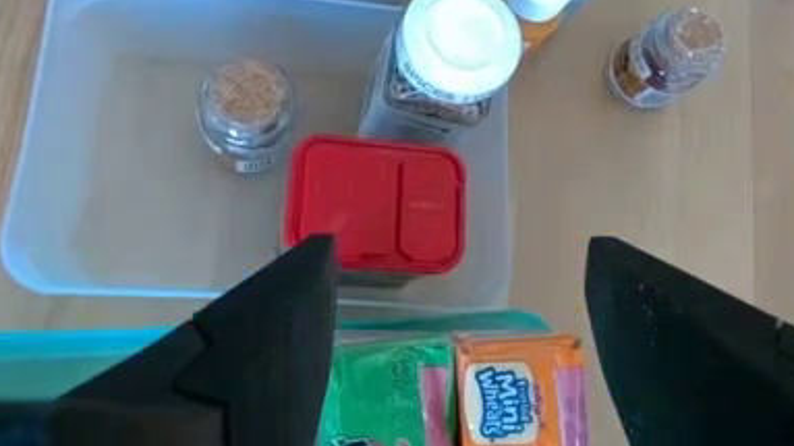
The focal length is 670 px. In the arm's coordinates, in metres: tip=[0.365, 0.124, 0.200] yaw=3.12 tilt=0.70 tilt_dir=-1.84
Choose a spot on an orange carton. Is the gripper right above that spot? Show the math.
Orange carton: pixel (521, 372)
Going straight down, the gripper lands at: (352, 323)
Gap right in the picture ≈ 0.043 m
Gap up in the picture ≈ -0.017 m
Picture right, in the arm's axes = (cos(yaw), sin(yaw)) = (cos(3.12), sin(3.12)) = (-1.000, 0.022)
Picture up, in the arm's axes = (-sin(yaw), cos(yaw)) = (-0.022, -1.000)
Move = gap right × picture right + gap up × picture up = 0.043 × (-1.000, 0.022) + (-0.017) × (-0.022, -1.000) = (-0.043, 0.018) m
Target = tip + move = (0.365, 0.124) + (-0.043, 0.018) = (0.322, 0.142) m
Distance to move = √((-0.043)² + 0.018²) = 0.047 m
Lined up (within 0.02 m)? 0.047 ≥ 0.02, so no
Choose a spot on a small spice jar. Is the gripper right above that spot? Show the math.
Small spice jar: pixel (245, 106)
Going straight down, the gripper lands at: (352, 323)
Gap right in the picture ≈ -0.044 m
Gap up in the picture ≈ 0.082 m
Picture right, in the arm's axes = (cos(yaw), sin(yaw)) = (cos(3.12), sin(3.12)) = (-1.000, 0.022)
Picture up, in the arm's axes = (-sin(yaw), cos(yaw)) = (-0.022, -1.000)
Move = gap right × picture right + gap up × picture up = -0.044 × (-1.000, 0.022) + 0.082 × (-0.022, -1.000) = (0.042, -0.083) m
Target = tip + move = (0.365, 0.124) + (0.042, -0.083) = (0.407, 0.041) m
Distance to move = √(0.042² + (-0.083)²) = 0.093 m
Lined up (within 0.02 m)? 0.093 ≥ 0.02, so no
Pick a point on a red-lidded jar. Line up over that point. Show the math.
Red-lidded jar: pixel (378, 189)
Going straight down, the gripper lands at: (352, 323)
Gap right in the picture ≈ 0.007 m
Gap up in the picture ≈ 0.046 m
Picture right, in the arm's axes = (cos(yaw), sin(yaw)) = (cos(3.12), sin(3.12)) = (-1.000, 0.022)
Picture up, in the arm's axes = (-sin(yaw), cos(yaw)) = (-0.022, -1.000)
Move = gap right × picture right + gap up × picture up = 0.007 × (-1.000, 0.022) + 0.046 × (-0.022, -1.000) = (-0.008, -0.046) m
Target = tip + move = (0.365, 0.124) + (-0.008, -0.046) = (0.357, 0.078) m
Distance to move = √((-0.008)² + (-0.046)²) = 0.047 m
Lined up before moving (within 0.02 m)? 0.047 ≥ 0.02, so no
